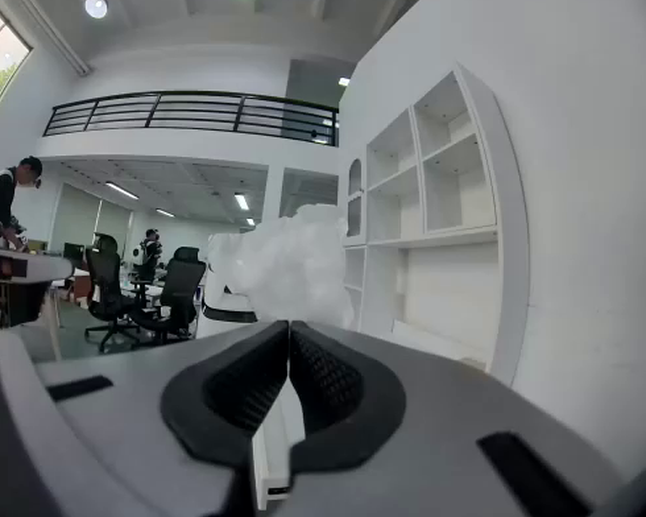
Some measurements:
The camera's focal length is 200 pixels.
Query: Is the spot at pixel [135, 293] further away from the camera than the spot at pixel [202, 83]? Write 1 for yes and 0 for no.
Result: 0
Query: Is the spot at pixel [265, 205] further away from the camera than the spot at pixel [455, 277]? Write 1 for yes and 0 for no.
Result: 1
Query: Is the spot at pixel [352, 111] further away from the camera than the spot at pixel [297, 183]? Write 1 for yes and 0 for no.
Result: 0
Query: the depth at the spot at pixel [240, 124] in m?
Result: 2.37 metres
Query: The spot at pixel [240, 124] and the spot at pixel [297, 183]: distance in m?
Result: 1.35 metres
